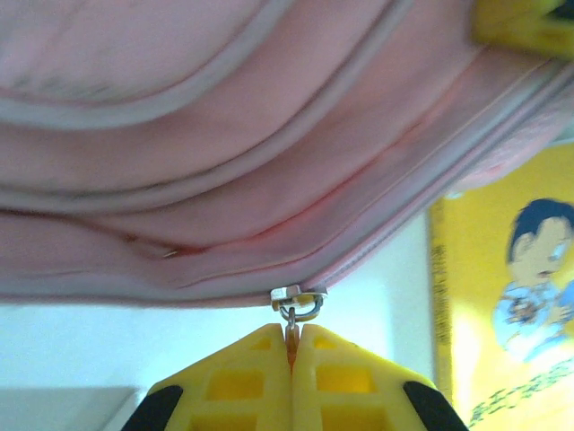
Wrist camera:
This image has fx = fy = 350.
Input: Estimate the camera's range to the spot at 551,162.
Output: ~180 millimetres.
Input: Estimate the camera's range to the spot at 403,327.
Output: ~188 millimetres.
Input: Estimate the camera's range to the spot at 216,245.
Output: ~121 millimetres.
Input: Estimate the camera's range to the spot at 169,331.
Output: ~142 millimetres.
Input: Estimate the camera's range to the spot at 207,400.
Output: ~61 millimetres.
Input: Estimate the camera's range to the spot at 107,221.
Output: ~118 millimetres.
